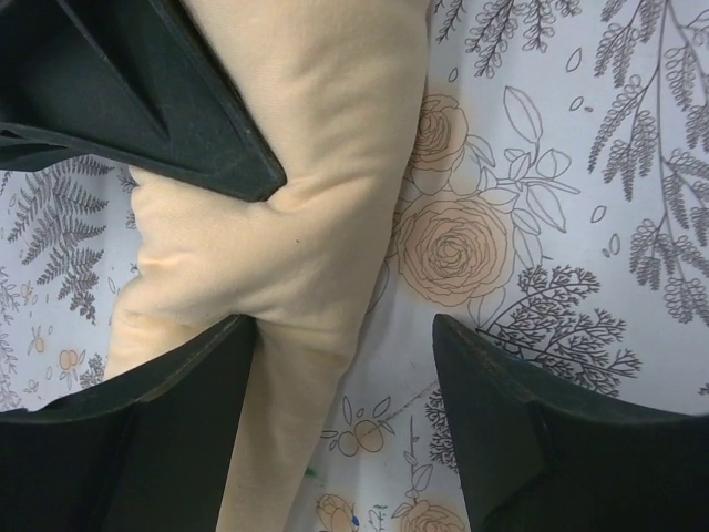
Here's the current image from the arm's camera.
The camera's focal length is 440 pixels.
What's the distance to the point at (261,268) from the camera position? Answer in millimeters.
127 mm
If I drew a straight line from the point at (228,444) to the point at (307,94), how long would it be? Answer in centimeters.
9.8 cm
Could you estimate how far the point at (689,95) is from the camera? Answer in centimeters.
12.1 cm
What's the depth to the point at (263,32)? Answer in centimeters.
11.0 cm
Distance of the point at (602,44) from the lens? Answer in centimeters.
12.9 cm
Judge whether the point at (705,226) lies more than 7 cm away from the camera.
Yes
